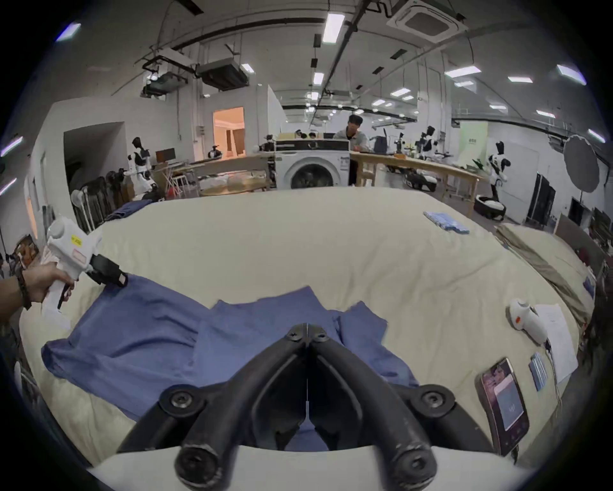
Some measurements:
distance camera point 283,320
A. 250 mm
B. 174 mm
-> A
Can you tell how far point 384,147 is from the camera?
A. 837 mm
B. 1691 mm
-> B
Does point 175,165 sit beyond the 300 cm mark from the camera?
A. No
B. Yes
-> B
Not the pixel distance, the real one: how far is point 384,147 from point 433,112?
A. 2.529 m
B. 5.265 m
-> B
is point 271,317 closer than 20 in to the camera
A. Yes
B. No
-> A
